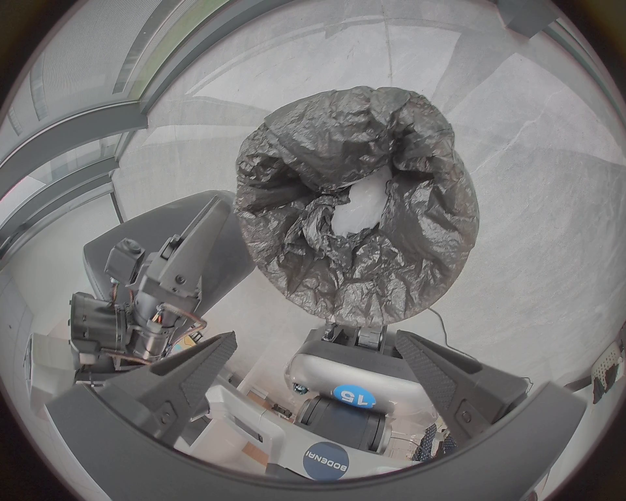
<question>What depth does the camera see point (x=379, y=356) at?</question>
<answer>336 millimeters</answer>
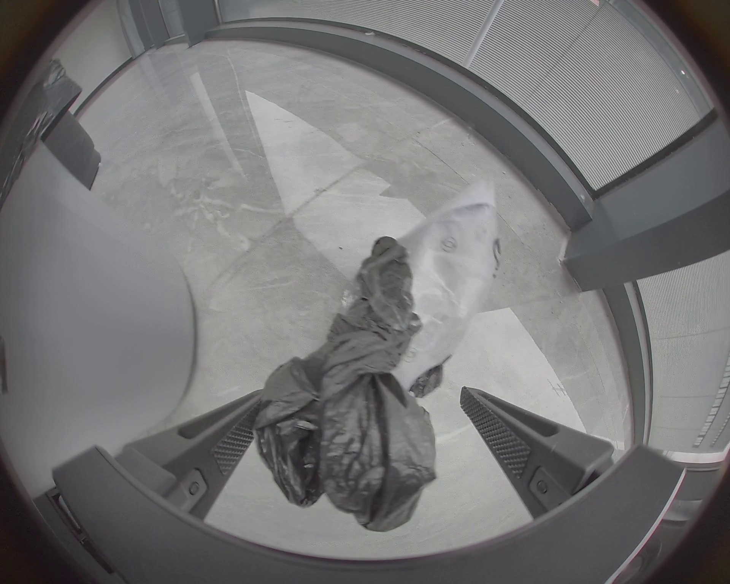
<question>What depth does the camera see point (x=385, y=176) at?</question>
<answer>190 millimeters</answer>
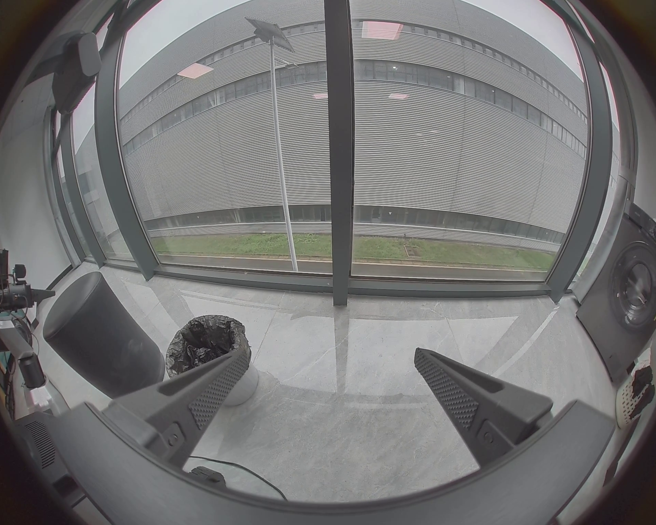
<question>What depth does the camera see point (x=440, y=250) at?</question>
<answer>758 millimeters</answer>
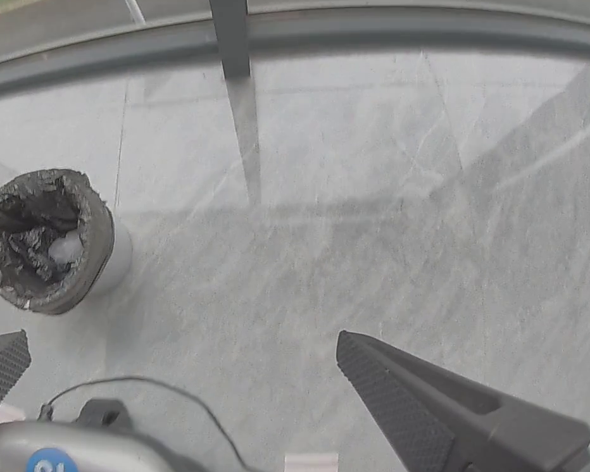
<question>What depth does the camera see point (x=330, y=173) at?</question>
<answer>721 millimeters</answer>
